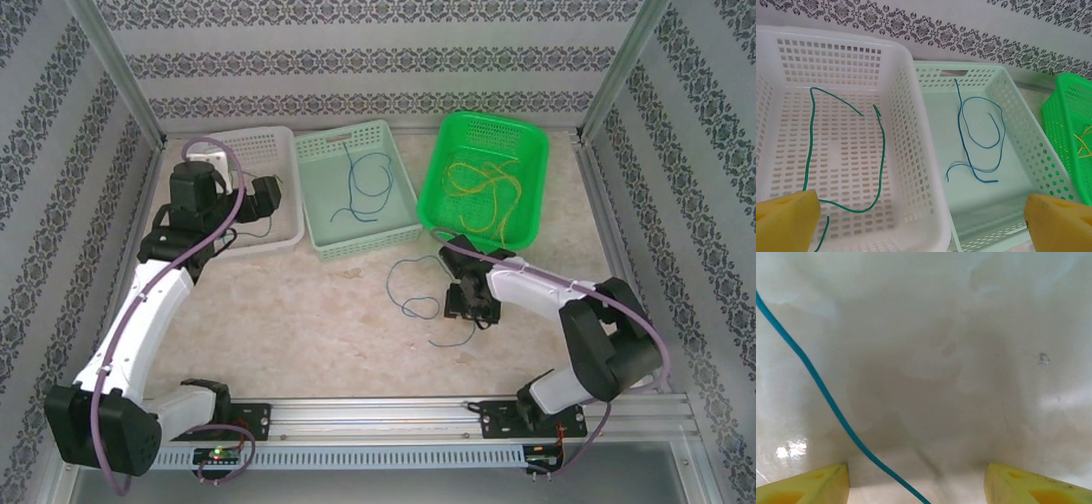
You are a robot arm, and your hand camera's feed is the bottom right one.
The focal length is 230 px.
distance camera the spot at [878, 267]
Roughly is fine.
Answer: The spot at [878, 267] appears at a camera distance of 7 centimetres.
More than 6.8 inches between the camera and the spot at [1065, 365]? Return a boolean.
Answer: False
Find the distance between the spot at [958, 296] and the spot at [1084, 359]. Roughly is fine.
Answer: The real-world distance between the spot at [958, 296] and the spot at [1084, 359] is approximately 5 centimetres.
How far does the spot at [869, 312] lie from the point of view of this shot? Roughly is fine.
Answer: The camera sees the spot at [869, 312] at a depth of 7 centimetres.
